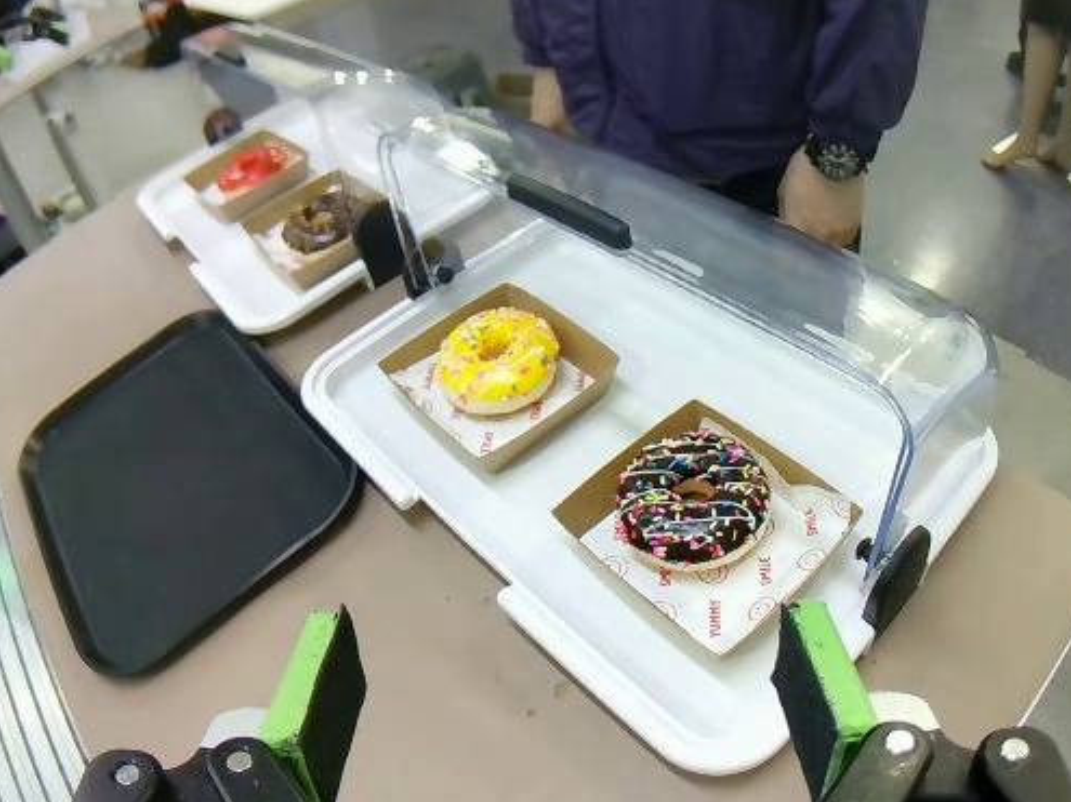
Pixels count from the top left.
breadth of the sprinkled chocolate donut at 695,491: 3.6 inches
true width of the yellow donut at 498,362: 3.5 inches
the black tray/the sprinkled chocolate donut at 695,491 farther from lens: The black tray
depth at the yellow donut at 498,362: 22.2 inches
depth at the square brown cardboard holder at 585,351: 22.9 inches
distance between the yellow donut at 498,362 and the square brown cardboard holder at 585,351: 2.6 inches
